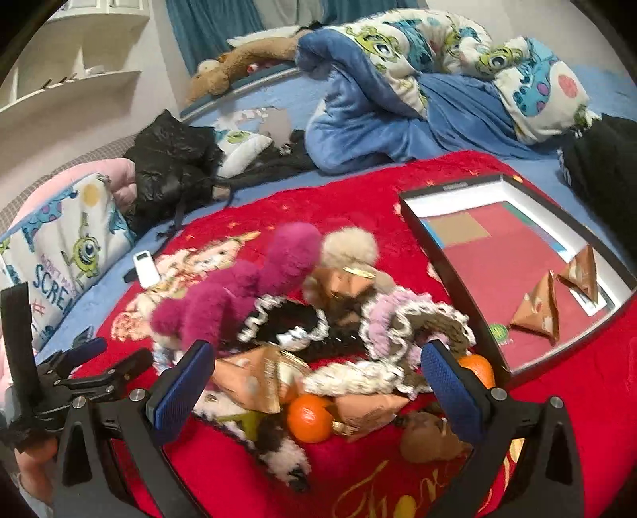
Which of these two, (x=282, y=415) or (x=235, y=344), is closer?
(x=282, y=415)

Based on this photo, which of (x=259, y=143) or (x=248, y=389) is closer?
(x=248, y=389)

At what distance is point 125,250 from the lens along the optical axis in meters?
0.702

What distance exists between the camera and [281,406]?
14.5cm

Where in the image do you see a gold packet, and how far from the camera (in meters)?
[254, 378], 0.150 meters

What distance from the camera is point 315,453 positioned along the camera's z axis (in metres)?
0.140

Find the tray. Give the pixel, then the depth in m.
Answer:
[454, 187], 0.341 m

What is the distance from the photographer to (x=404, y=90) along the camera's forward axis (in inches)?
21.52

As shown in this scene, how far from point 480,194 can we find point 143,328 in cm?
58.6

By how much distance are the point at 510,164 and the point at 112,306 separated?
108.1 centimetres

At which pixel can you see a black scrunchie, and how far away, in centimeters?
(290,323), 19.5 centimeters

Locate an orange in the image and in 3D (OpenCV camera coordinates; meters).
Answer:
(310,418), at (-0.005, 0.098, 0.141)

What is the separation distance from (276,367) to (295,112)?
1222mm

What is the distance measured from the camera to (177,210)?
2.638ft

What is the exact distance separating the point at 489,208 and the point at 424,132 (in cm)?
43.7

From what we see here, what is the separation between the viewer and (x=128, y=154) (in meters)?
0.828

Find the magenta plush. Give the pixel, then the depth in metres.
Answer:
(246, 286), 0.192 metres

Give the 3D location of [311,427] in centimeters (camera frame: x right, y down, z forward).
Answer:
(-0.4, 10.4, 13.9)

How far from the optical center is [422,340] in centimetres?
16.6

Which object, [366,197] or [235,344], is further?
[366,197]

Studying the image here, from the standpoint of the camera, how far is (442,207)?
1.105ft

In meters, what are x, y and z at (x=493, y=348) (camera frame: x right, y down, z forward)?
(0.119, 0.053, 0.128)
